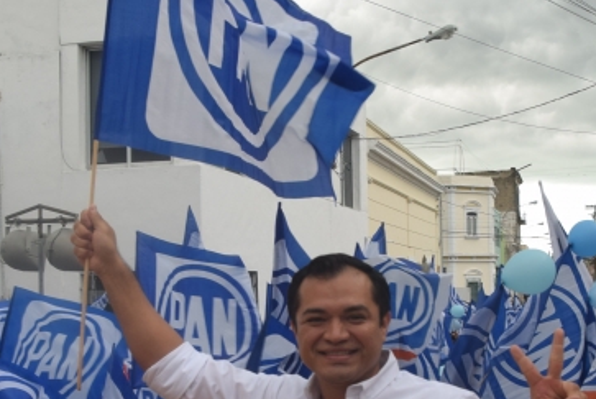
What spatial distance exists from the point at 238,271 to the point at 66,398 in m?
1.66

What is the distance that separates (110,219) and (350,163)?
8.69m

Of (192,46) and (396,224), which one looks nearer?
(192,46)

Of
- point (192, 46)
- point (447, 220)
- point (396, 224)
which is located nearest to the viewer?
point (192, 46)

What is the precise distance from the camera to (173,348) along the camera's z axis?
97.8 inches

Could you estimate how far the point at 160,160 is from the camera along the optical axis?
16.8 metres

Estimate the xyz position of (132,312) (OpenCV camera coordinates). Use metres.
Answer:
(-0.38, 0.26, 2.50)

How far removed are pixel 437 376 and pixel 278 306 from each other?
103 inches

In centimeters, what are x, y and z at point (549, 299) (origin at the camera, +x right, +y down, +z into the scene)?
(188, 75, 788)

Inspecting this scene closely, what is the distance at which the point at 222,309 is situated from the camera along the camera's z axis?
24.1ft

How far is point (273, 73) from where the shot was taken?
4264 mm

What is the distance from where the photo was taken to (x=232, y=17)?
4138 millimetres

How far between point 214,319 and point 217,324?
0.13 feet

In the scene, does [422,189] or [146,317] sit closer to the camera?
[146,317]

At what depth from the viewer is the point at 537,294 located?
7997 millimetres

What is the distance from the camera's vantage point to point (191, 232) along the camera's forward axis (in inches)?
353

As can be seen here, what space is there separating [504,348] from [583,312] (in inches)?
28.2

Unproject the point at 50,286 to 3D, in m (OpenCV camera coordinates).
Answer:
(-3.80, 1.35, 16.67)

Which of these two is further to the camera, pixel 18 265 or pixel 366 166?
pixel 366 166

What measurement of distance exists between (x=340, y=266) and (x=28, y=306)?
639 centimetres

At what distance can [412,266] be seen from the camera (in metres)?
9.81

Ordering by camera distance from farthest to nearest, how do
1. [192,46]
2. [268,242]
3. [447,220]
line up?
1. [447,220]
2. [268,242]
3. [192,46]

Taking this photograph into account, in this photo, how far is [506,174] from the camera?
225 ft
